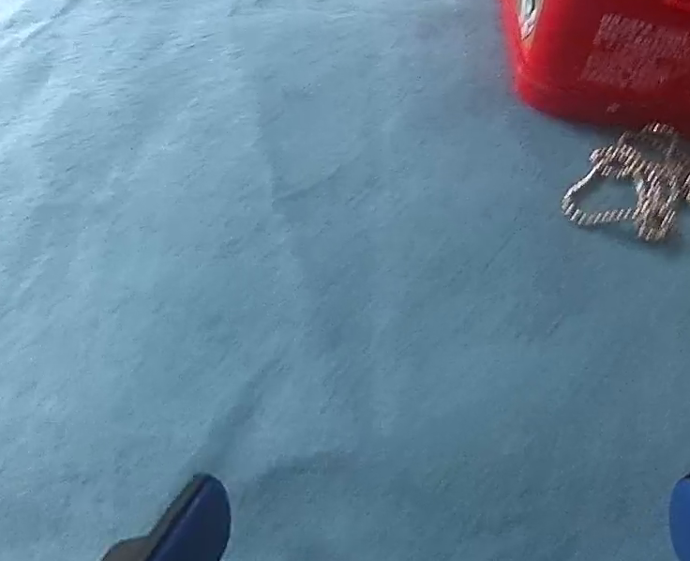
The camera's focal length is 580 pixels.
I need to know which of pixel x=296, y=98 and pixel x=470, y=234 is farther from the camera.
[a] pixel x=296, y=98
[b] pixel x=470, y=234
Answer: [a]
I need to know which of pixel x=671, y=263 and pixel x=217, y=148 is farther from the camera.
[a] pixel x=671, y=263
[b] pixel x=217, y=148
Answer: [b]
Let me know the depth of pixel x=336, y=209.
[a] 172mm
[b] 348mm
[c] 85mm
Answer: [a]
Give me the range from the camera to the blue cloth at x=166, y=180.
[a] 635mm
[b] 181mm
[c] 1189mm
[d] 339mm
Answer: [b]
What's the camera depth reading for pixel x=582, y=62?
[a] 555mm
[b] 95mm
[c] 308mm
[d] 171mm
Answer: [d]
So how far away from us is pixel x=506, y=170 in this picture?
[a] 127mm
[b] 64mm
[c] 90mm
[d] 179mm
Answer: [d]
